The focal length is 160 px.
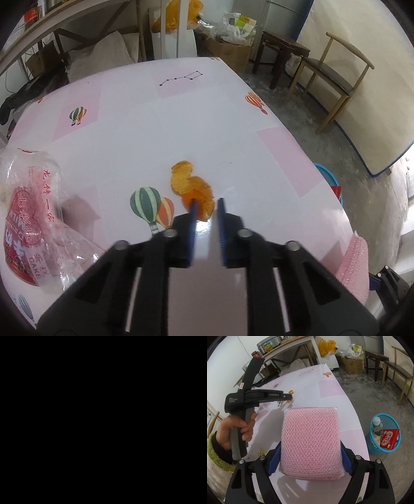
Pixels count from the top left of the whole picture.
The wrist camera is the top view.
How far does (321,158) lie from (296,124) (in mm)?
299

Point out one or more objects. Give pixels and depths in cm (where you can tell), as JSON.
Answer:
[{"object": "pink-and-white table", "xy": [155, 129], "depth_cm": 18.4}, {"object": "dark stool", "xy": [282, 49], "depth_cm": 86.2}, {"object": "wooden chair", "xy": [336, 75]}, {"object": "clear cake wrapper", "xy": [29, 220]}]

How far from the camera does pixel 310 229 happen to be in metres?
0.138

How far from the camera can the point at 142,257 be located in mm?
64

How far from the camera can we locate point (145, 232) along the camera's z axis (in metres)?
0.125

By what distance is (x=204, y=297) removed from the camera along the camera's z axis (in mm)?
99

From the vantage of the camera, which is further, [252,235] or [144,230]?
[144,230]

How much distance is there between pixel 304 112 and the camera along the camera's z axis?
1072mm

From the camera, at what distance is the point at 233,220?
94mm

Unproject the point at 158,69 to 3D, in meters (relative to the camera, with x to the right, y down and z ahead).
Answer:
(-0.100, -0.194, 0.270)

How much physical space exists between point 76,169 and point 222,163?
177 mm

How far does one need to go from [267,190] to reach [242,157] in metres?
0.045

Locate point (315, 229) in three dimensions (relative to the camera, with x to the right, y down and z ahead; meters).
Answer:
(0.119, 0.072, 0.137)

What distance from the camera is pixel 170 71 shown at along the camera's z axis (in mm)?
266

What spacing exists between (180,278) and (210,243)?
0.136 ft

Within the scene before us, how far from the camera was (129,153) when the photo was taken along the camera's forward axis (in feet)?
0.538

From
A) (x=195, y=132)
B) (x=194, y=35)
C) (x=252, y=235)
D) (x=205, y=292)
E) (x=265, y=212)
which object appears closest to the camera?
(x=252, y=235)

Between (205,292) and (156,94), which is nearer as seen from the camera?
(205,292)
